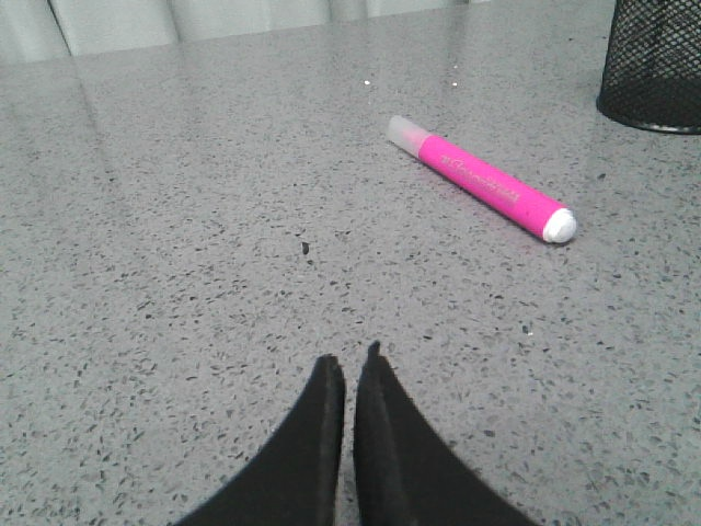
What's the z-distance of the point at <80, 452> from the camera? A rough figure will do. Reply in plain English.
Along the camera's viewing axis, the point at <80, 452> is 16 cm out.

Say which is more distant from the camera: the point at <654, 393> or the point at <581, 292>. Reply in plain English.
Of the point at <654, 393> and the point at <581, 292>, the camera is farther from the point at <581, 292>.

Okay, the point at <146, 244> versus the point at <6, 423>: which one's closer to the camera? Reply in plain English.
Weighing the point at <146, 244> against the point at <6, 423> for camera distance, the nearer is the point at <6, 423>.

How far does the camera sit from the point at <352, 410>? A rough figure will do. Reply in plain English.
The z-distance from the camera to the point at <352, 410> is 16 cm.

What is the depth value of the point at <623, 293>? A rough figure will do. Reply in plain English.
The distance from the camera to the point at <623, 293> is 20 cm.

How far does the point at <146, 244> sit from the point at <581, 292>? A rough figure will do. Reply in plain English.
The real-world distance between the point at <581, 292> and the point at <146, 244> is approximately 19 cm.

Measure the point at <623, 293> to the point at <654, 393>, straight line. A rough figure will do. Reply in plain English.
A string stretched from the point at <623, 293> to the point at <654, 393> would measure 5 cm.

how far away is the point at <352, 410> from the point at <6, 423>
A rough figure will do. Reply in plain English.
The point at <352, 410> lies at a distance from the point at <6, 423> of about 11 cm.

